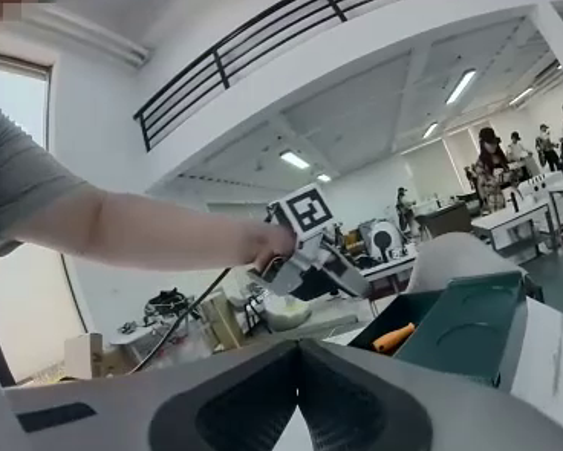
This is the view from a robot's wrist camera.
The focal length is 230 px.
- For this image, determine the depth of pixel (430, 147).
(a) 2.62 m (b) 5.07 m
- (b)
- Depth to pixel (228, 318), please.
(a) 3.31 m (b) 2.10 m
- (a)
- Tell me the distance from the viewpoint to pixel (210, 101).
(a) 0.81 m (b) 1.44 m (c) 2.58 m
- (c)
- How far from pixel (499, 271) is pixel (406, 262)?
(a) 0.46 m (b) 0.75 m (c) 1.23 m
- (c)
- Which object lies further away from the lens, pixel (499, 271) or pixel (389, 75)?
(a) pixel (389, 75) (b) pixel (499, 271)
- (a)
